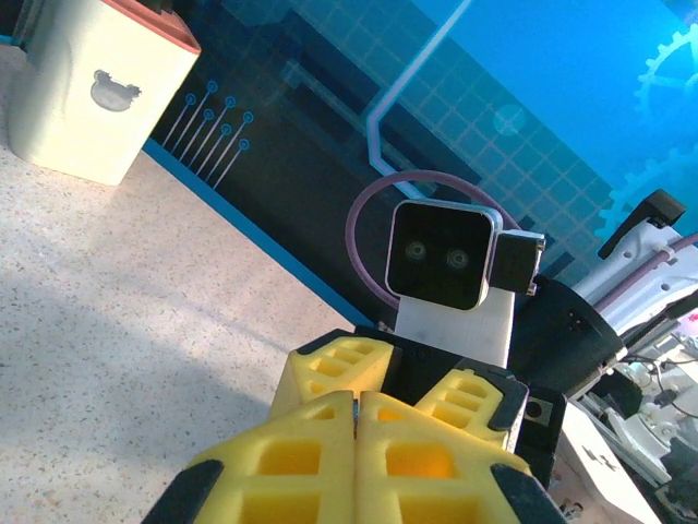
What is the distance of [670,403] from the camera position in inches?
46.45

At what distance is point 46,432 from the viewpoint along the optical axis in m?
0.289

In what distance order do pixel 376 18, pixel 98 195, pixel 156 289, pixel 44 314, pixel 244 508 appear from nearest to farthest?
pixel 244 508 → pixel 44 314 → pixel 156 289 → pixel 98 195 → pixel 376 18

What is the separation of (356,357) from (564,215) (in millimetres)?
592

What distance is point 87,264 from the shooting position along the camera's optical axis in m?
0.418

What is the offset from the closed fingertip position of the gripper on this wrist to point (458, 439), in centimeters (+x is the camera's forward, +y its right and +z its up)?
(-2.4, 1.7, 0.5)

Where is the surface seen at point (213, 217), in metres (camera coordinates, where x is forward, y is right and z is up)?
(0.641, -0.205, 0.066)

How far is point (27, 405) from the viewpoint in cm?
29.4

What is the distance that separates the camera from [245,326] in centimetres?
50.7

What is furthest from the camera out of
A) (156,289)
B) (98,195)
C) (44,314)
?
(98,195)

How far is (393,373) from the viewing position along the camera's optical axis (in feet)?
0.561

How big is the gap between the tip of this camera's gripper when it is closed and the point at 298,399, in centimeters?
2.7

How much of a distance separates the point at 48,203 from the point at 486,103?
0.563m

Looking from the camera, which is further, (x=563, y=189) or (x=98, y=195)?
(x=563, y=189)

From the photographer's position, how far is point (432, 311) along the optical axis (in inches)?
7.50

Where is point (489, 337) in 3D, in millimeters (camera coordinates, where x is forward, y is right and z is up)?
(181, 60, -33)

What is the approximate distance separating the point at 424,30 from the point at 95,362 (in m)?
0.567

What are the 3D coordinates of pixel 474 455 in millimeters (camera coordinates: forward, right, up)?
(64, 19, -30)

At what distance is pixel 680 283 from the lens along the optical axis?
320mm

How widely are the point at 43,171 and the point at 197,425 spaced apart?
33.7 centimetres

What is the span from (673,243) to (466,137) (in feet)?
1.151

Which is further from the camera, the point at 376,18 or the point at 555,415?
the point at 376,18

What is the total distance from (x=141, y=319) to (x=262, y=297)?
18.3 centimetres

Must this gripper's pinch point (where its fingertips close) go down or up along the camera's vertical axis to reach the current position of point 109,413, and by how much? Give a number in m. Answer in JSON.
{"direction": "down", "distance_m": 0.083}

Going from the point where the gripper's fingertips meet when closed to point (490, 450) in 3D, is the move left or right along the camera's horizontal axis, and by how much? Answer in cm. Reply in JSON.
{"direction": "right", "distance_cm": 2.1}

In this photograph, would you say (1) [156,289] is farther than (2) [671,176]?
No

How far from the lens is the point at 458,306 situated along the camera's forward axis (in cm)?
17.9
